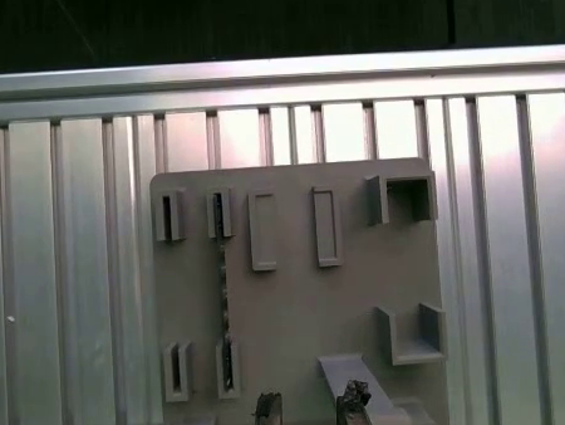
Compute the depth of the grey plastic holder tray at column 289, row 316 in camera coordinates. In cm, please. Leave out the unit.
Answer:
36.5
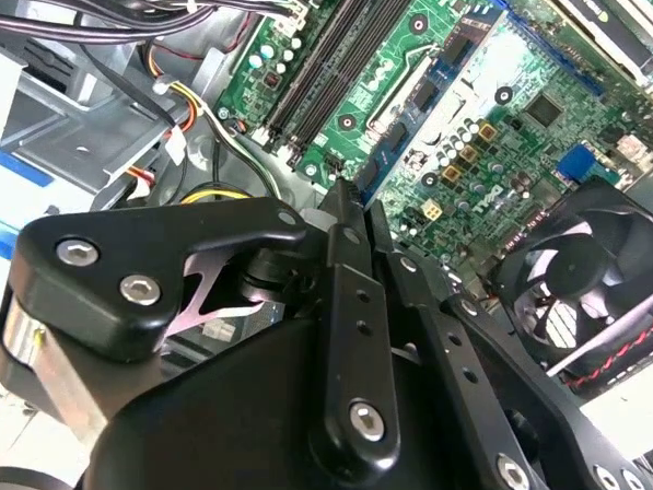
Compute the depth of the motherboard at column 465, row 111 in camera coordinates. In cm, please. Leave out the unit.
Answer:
28.8
